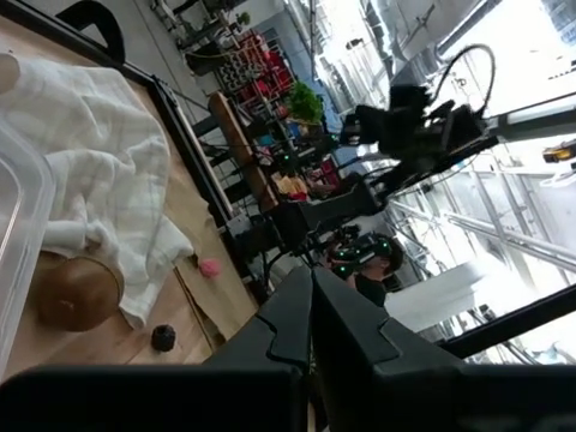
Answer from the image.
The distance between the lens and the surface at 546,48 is 9.3 feet.
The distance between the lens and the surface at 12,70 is 0.8 feet.
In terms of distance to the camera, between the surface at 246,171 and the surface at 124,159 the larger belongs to the surface at 246,171.
